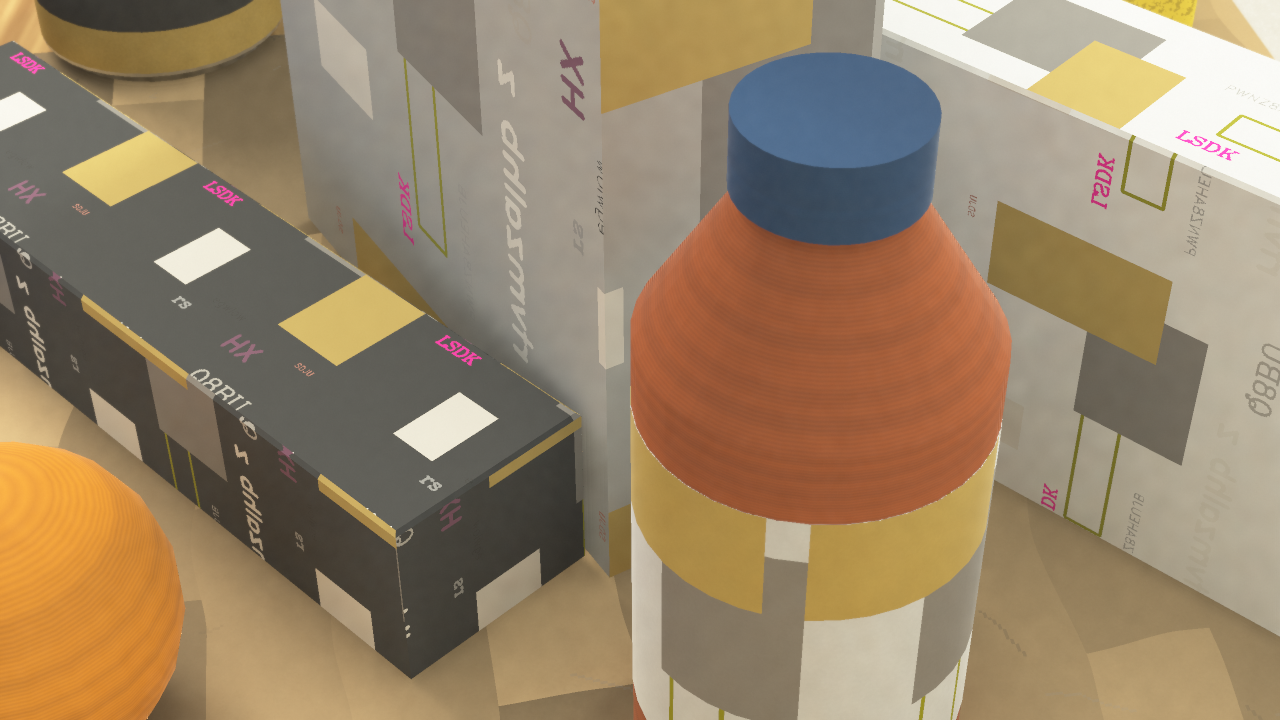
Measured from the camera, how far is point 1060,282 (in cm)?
38.6

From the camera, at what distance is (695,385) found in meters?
0.302

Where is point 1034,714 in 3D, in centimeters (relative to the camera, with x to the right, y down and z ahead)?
(7.2, 6.5, 37.9)

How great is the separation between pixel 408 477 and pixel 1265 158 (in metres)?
0.159

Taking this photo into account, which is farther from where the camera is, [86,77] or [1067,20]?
[86,77]

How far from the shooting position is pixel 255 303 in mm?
411

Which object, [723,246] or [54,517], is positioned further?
[54,517]

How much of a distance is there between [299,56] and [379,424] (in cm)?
11.5

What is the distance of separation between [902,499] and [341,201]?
205mm

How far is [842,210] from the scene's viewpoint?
0.286 meters

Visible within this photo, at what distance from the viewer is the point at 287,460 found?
0.378m

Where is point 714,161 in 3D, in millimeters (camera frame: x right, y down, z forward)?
(13, -34, 356)

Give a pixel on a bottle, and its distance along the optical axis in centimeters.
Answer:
(814, 418), 29.5 centimeters

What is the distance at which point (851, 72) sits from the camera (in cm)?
30.0

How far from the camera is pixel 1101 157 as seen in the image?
14.37 inches

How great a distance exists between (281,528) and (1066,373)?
0.501ft

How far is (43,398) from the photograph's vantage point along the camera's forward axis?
0.447 meters

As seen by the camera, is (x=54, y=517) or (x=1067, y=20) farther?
(x=1067, y=20)
